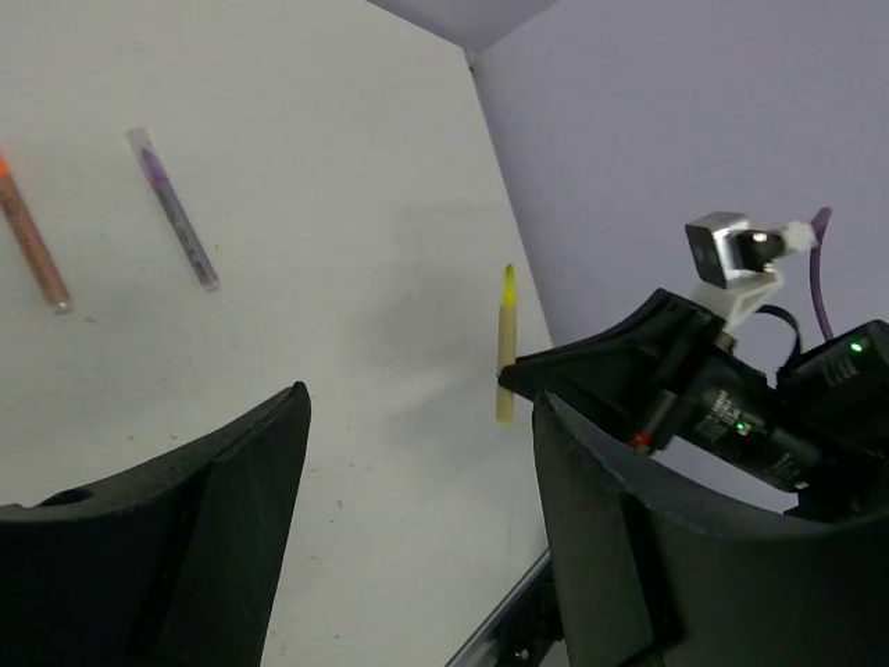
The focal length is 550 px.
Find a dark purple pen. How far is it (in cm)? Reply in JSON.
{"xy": [136, 138], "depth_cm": 37.7}
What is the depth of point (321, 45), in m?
0.557
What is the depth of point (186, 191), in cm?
39.9
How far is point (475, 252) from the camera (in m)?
0.703
